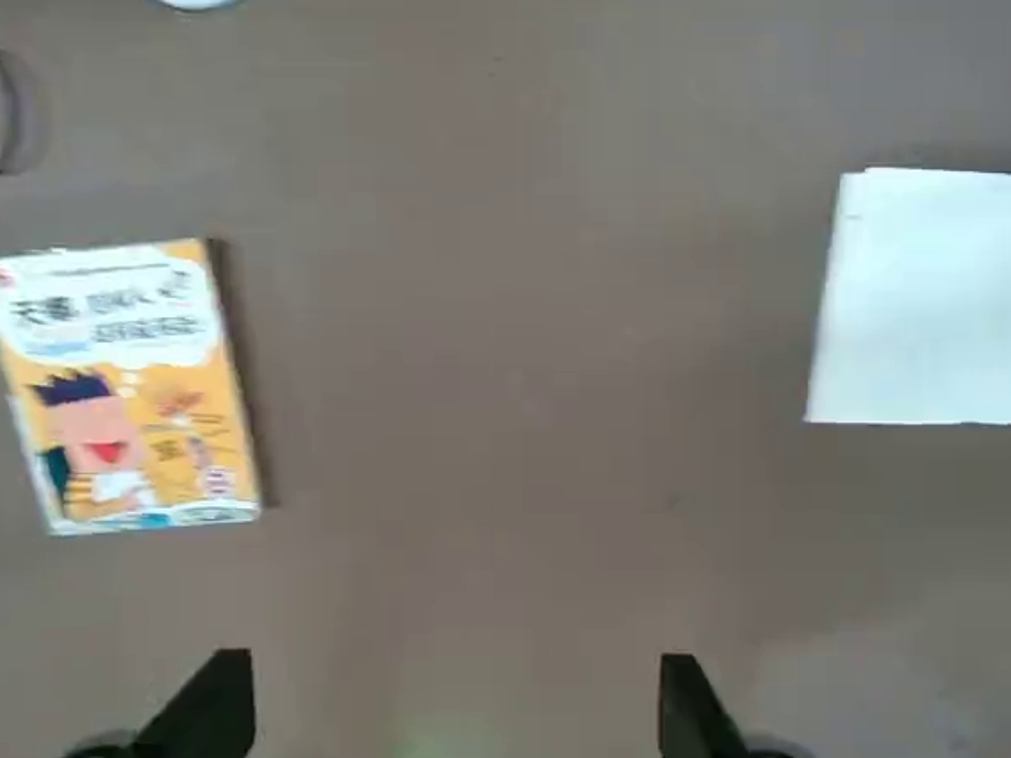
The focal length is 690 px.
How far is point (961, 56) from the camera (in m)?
0.534
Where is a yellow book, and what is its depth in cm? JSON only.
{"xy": [111, 343], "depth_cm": 53.9}
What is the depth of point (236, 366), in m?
0.577
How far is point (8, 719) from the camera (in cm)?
66.9
